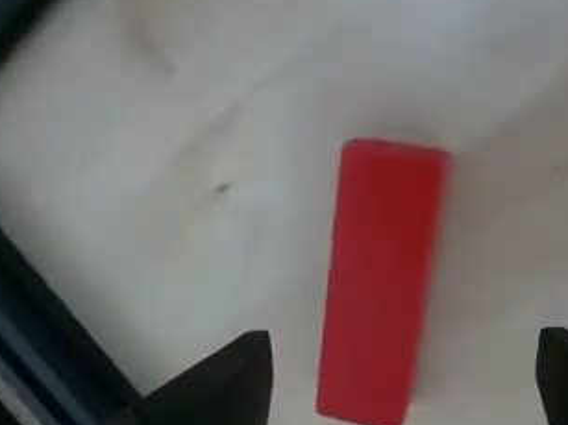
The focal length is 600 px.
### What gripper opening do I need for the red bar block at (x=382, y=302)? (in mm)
A gripper closing on the red bar block at (x=382, y=302) needs an opening of about 26 mm.

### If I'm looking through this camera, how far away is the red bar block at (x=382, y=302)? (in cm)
Along the camera's viewing axis, the red bar block at (x=382, y=302) is 15.2 cm out.

